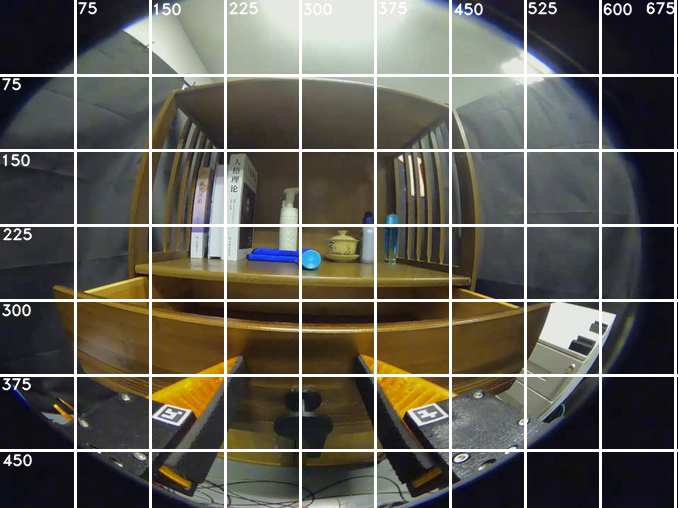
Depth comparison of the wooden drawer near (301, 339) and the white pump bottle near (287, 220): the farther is the white pump bottle.
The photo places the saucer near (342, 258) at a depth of 54.2cm.
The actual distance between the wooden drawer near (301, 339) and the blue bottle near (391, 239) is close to 50.5cm.
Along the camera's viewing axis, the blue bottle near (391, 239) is 60.2cm out.
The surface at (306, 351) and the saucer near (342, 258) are 41.0cm apart.
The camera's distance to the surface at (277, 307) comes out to 44.8cm.
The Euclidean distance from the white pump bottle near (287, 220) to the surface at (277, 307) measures 23.1cm.
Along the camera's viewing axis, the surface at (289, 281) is 28.3cm out.
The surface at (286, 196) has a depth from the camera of 53.9cm.
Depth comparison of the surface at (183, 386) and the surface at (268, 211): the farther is the surface at (268, 211).
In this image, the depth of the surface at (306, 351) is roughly 13.7cm.
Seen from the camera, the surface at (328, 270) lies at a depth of 37.0cm.
